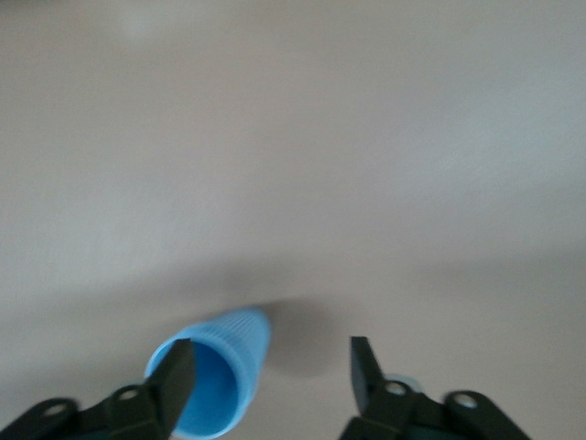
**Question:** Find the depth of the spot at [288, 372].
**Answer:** 385 millimeters

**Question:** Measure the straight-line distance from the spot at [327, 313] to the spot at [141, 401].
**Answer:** 284 millimeters

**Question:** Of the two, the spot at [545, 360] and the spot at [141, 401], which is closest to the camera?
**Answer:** the spot at [141, 401]

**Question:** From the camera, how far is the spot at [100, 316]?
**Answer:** 416 millimeters

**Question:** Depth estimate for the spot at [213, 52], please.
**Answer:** 383 millimeters

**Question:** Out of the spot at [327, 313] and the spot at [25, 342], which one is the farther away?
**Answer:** the spot at [25, 342]

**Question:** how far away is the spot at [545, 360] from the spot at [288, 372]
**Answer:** 256 millimeters

